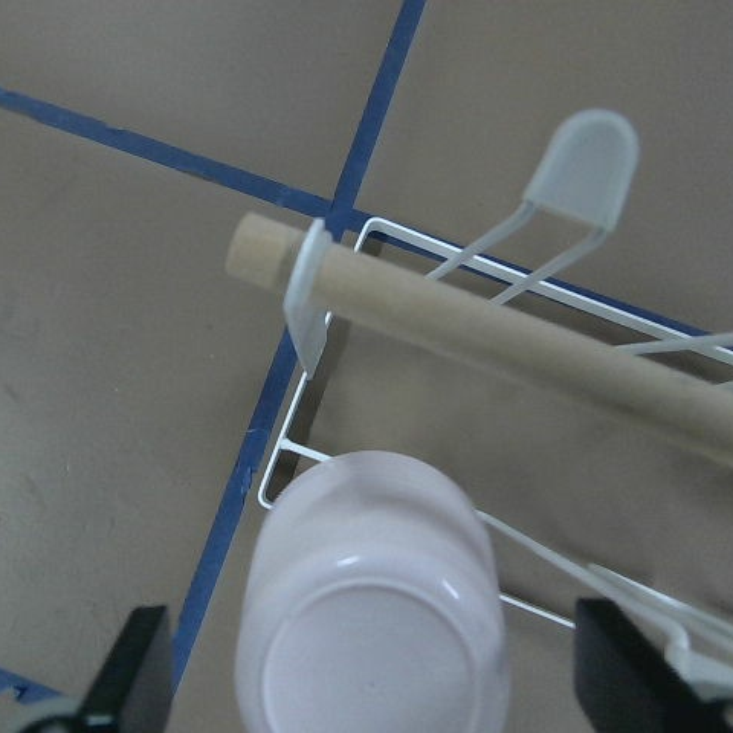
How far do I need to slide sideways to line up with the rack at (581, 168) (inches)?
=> Right by 1.8 in.
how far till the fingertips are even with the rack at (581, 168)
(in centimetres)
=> 0.6 cm.
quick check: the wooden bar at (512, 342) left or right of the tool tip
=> Right.
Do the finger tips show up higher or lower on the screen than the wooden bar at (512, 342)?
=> Lower.
